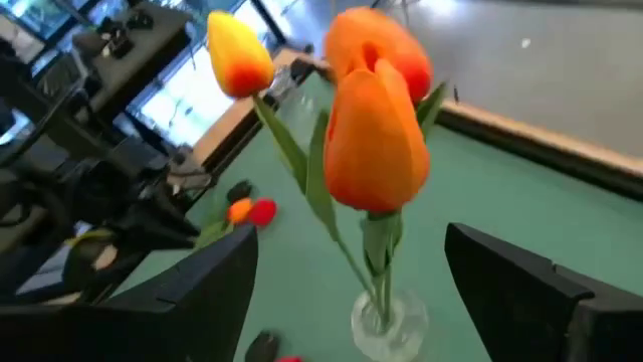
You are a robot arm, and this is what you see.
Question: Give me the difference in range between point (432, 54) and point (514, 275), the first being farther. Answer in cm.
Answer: About 171.0 cm

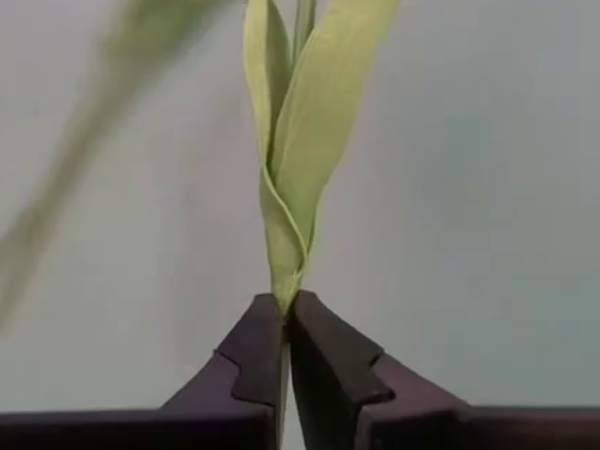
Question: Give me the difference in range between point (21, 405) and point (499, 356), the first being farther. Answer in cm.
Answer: About 10.7 cm

